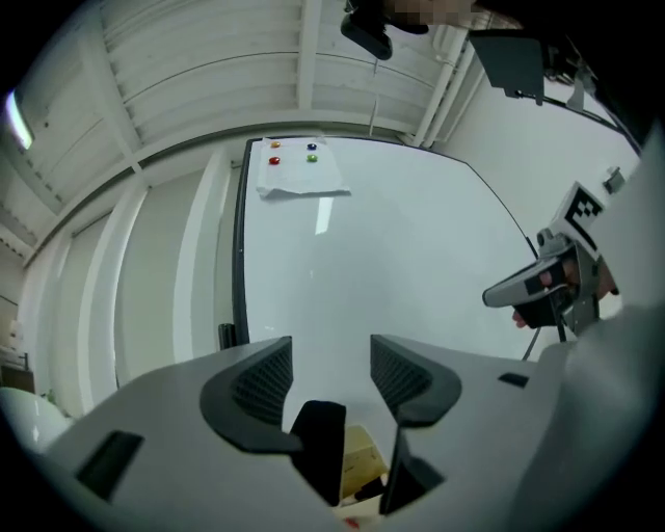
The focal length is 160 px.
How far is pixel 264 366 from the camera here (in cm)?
6.6

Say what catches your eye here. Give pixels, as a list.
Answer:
- eraser (319, 448)

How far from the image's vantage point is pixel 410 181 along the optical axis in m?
0.413

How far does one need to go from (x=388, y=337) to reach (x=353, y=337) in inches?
5.40

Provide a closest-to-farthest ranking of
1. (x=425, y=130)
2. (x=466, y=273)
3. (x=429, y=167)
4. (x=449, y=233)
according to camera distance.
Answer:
(x=466, y=273) → (x=449, y=233) → (x=429, y=167) → (x=425, y=130)

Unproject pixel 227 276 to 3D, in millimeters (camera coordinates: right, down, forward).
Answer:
(-563, 65, 748)

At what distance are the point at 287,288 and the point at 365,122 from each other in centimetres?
179.3

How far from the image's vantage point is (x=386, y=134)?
4.842ft

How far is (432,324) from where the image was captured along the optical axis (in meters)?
0.229

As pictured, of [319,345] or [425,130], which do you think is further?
[425,130]

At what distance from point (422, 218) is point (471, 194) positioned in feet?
1.343

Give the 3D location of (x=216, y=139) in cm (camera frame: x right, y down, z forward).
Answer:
(-102.8, -111.6, 98.1)

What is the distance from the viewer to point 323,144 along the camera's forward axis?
437 mm

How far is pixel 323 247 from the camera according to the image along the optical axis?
0.871 ft

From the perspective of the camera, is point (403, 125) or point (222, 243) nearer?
point (222, 243)

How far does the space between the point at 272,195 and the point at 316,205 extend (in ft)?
0.316

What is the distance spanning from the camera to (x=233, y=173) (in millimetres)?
1099

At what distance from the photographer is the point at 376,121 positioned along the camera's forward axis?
122.7 centimetres
